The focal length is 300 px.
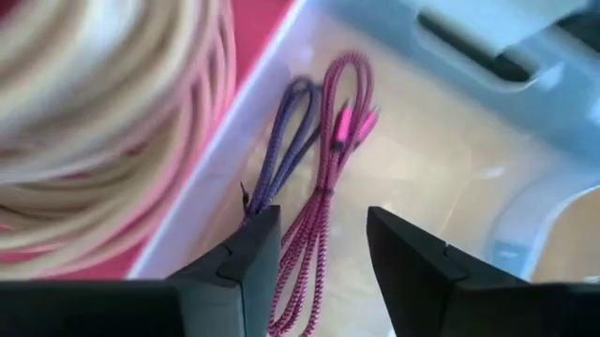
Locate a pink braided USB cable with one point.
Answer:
[322,178]

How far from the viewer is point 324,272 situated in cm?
16.1

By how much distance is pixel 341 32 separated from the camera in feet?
0.565

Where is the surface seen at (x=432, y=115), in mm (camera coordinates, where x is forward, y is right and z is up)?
(178, 78, 30)

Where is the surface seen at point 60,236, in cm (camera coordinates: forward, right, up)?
(12.2, -9.7, -2.8)

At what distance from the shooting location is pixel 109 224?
12.3 cm

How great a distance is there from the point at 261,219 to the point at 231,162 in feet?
0.241

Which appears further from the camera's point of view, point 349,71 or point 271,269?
point 349,71

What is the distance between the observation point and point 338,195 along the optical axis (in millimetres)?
168

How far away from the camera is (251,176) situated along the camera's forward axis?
6.35 inches

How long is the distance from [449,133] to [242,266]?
15.9cm

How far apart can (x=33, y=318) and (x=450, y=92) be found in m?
0.199

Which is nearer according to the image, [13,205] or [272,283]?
[272,283]

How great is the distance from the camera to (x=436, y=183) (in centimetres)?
17.5

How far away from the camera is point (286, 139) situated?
0.535 feet

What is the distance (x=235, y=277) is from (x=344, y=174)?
0.118 m

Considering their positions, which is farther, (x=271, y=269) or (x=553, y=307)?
(x=271, y=269)

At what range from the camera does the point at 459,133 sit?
0.180 meters
